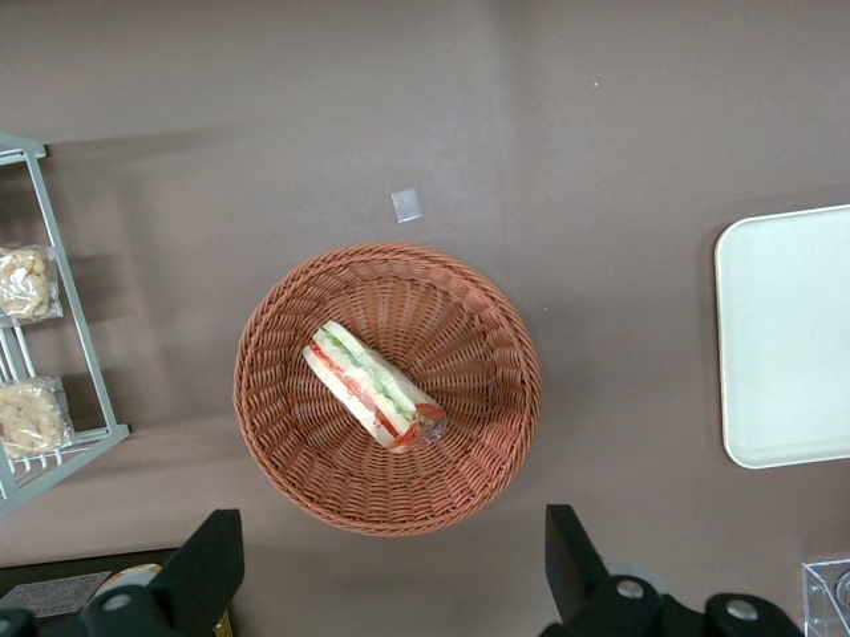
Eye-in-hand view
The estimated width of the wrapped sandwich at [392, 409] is 5.5 centimeters.
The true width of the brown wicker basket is 29.4 centimeters.
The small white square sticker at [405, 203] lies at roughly 52.1 centimeters from the camera.
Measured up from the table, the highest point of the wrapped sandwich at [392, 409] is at 12.9 centimeters.
